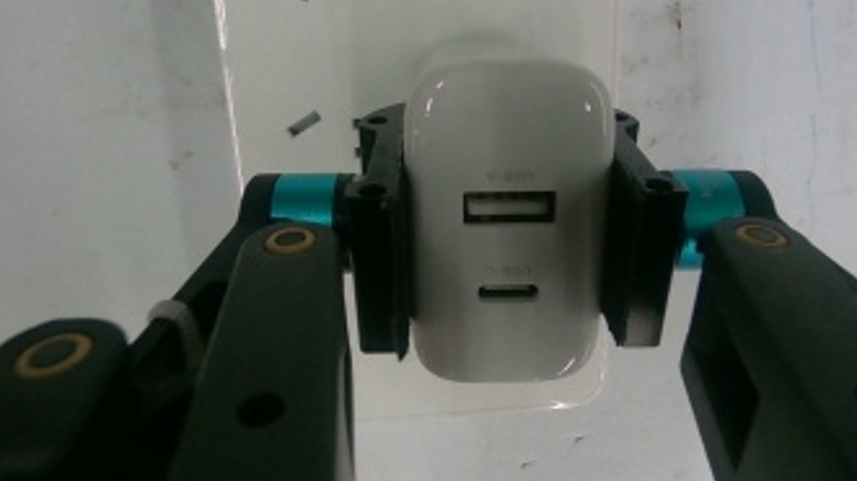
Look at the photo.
the white charger overall length:
2 inches
depth to the white charger:
3 inches
